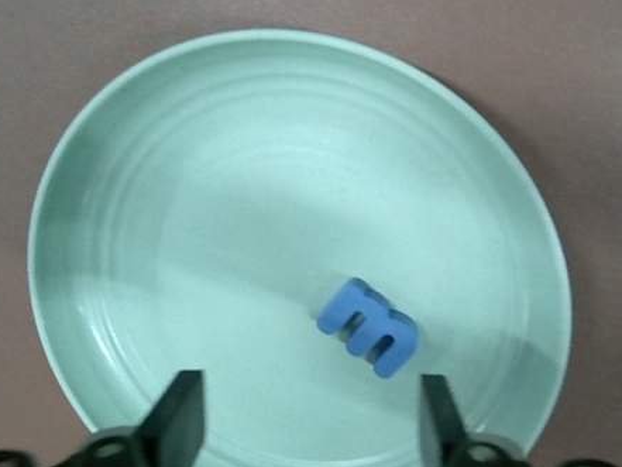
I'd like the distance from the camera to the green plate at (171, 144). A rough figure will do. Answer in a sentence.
Seen from the camera, the green plate at (171, 144) lies at a depth of 8 inches.
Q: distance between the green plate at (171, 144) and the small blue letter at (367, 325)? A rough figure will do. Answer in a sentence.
The small blue letter at (367, 325) lies at a distance from the green plate at (171, 144) of about 4 inches.
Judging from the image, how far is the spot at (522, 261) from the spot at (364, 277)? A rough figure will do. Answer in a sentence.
The 3D distance between the spot at (522, 261) and the spot at (364, 277) comes to 2 inches.
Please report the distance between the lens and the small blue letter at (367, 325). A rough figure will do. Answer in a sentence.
The distance between the lens and the small blue letter at (367, 325) is 8 inches.
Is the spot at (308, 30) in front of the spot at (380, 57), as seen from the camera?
No
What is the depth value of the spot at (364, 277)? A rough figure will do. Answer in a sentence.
The spot at (364, 277) lies at roughly 8 inches from the camera.
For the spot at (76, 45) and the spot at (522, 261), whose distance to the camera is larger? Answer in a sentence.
In terms of distance to the camera, between the spot at (76, 45) and the spot at (522, 261) the larger belongs to the spot at (76, 45).
